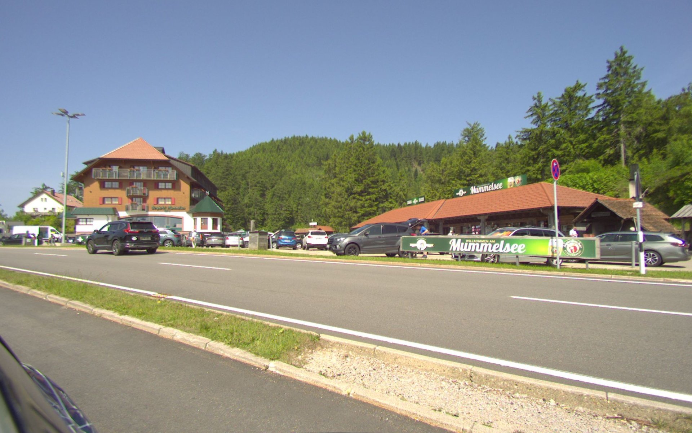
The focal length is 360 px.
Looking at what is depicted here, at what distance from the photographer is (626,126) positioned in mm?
52379

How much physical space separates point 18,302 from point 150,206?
67.8 meters

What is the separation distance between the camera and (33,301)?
6.75 metres

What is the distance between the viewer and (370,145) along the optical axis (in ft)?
223

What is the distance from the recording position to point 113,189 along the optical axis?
66.8 m

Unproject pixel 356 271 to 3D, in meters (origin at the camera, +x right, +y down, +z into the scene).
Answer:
(0.48, 1.58, 10.51)

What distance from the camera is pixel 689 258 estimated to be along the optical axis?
1373cm

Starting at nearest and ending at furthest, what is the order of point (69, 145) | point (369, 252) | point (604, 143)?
point (369, 252) → point (69, 145) → point (604, 143)

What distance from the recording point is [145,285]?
824 cm

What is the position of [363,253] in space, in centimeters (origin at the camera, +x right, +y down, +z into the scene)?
(105, 168, 1645)

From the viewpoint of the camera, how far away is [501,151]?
77.1m

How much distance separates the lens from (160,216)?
222 feet

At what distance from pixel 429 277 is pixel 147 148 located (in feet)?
235

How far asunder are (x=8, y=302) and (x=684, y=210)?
30034 millimetres

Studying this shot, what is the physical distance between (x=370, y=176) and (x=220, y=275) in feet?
192

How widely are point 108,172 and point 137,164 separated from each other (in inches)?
194

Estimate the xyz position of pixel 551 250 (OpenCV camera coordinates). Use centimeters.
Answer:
(615, 99, 1049)

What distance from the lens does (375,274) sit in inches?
393

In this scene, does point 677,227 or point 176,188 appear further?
point 176,188

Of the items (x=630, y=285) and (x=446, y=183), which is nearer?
(x=630, y=285)

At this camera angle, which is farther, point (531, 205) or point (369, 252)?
point (531, 205)

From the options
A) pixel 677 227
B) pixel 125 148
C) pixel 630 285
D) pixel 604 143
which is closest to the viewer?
pixel 630 285

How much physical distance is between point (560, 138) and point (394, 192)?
28.8 meters
